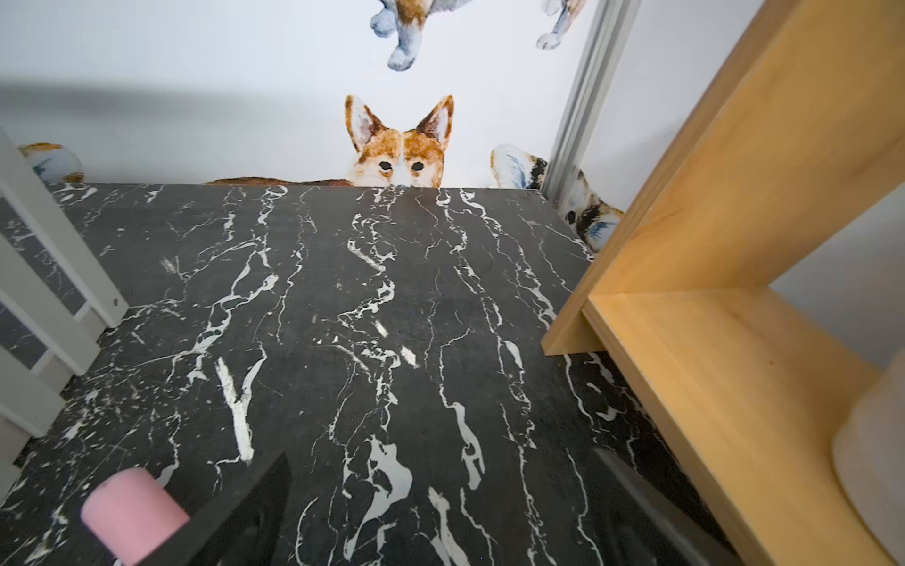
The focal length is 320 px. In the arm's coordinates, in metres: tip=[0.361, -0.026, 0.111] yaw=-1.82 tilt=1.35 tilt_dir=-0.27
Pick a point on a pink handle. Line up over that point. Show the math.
Pink handle: pixel (133, 515)
Where the gripper would land: (428, 565)
Error right in the picture ≈ -0.138 m
Error up in the picture ≈ 0.008 m
Picture right, in the arm's axes = (cos(yaw), sin(yaw)) = (cos(-1.82), sin(-1.82)) = (-0.247, -0.969)
Picture up, in the arm's axes = (-sin(yaw), cos(yaw)) = (0.969, -0.247)
Move = error right × picture right + error up × picture up = -0.138 × (-0.247, -0.969) + 0.008 × (0.969, -0.247) = (0.042, 0.132) m
Target = tip + move = (0.361, -0.026) + (0.042, 0.132) = (0.403, 0.106) m
Distance to move = √(0.042² + 0.132²) = 0.139 m
Lined up to begin with (within 0.02 m)? 0.139 ≥ 0.02, so no
